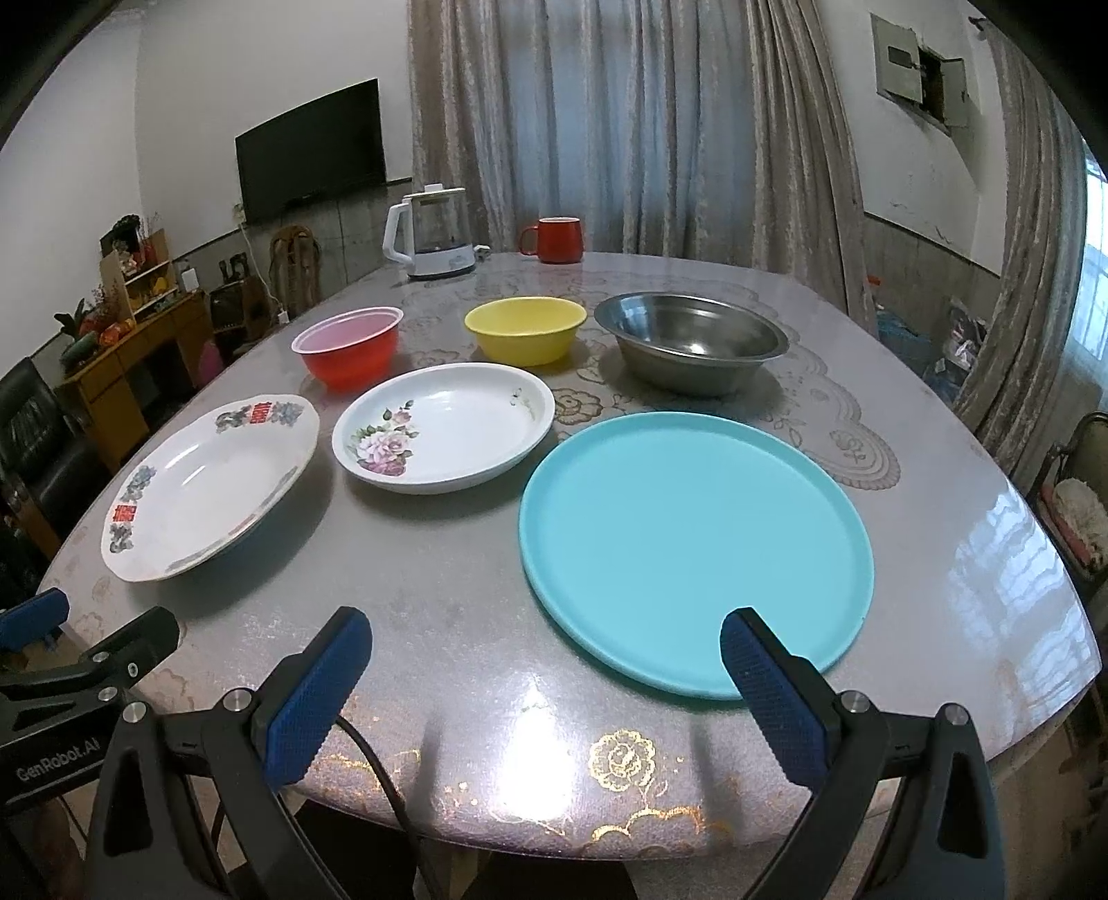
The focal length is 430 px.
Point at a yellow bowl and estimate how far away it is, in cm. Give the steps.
Position in the image: (548, 336)
Endpoints: (471, 331), (575, 331)
Size in pixels = 575 - 471 = 104 px
Physical size ~ 9.1 cm
Distance = focal length * physical size / size in pixels = 430 * 9.1 / 104 = 37.6 cm
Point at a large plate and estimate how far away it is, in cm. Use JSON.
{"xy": [221, 473], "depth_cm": 27.1}
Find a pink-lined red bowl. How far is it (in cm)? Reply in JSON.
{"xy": [347, 351], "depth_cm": 32.8}
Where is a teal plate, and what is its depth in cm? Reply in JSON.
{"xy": [659, 523], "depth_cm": 22.7}
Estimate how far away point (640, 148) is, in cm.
137.4
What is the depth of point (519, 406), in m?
0.309
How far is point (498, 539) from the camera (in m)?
0.226
